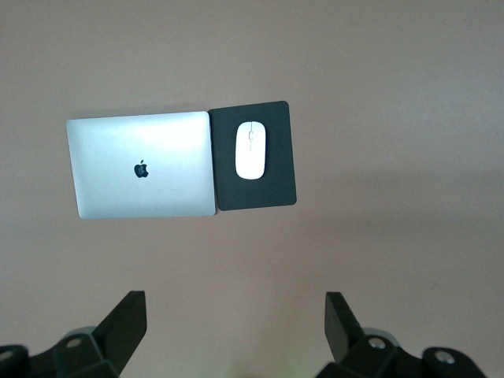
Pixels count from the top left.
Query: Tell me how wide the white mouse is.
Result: 5.7 centimetres.
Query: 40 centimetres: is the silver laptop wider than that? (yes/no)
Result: No.
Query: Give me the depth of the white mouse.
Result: 59.4 centimetres.
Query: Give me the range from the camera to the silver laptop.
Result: 62.7 centimetres.
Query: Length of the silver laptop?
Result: 30.0 centimetres.
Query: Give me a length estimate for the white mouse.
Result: 11.3 centimetres.
